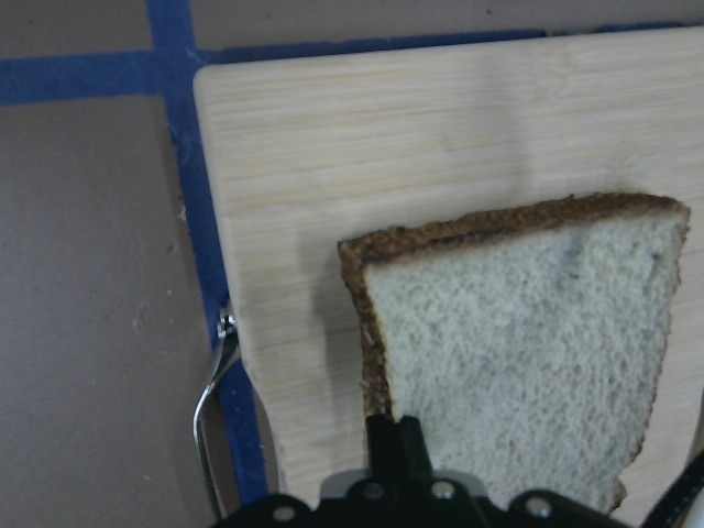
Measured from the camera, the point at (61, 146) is 5.0 in away.
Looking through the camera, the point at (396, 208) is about 5.7 in away.
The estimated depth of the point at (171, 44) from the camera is 4.9 in.
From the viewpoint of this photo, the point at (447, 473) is 5.0 in away.
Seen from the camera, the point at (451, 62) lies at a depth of 5.4 in.
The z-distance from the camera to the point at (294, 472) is 6.5 in.
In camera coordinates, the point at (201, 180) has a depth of 5.4 in.
